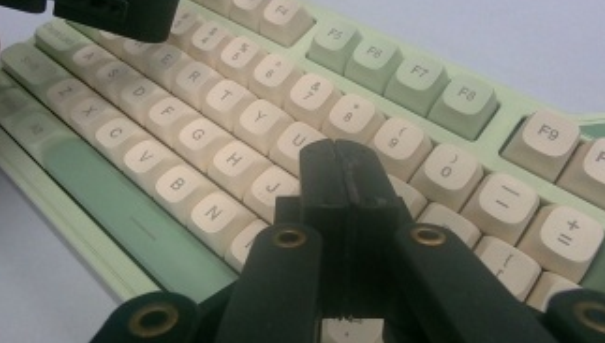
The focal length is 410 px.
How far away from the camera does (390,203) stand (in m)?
0.08

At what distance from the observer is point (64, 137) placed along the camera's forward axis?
161 mm

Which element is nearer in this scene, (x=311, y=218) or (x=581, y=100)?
(x=311, y=218)

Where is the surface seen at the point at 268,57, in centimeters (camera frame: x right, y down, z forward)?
(-1.3, -4.5, 16.2)

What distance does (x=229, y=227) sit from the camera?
130 millimetres

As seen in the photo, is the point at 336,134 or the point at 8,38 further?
the point at 8,38

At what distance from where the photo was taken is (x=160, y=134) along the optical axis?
15.8cm

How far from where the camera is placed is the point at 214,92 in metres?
0.16

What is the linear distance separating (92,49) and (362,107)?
12.8 cm

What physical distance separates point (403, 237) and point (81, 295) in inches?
5.36

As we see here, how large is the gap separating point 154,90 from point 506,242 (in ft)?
0.46

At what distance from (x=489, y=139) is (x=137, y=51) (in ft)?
0.49

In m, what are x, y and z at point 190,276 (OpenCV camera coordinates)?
(-0.035, 0.032, 0.125)

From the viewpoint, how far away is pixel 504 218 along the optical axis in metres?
0.12

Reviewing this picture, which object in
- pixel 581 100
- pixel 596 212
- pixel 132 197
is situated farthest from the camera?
pixel 581 100

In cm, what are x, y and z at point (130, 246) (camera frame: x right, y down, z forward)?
(-5.6, 2.5, 13.3)

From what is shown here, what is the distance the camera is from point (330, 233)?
7.8cm

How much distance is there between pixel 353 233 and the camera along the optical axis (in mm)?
77

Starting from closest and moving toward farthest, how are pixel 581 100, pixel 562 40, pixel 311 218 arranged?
1. pixel 311 218
2. pixel 581 100
3. pixel 562 40

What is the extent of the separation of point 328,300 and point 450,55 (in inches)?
6.53

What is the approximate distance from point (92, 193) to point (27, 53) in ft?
0.30

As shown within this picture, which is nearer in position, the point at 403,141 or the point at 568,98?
the point at 403,141

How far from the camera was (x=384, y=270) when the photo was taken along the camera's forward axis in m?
0.08
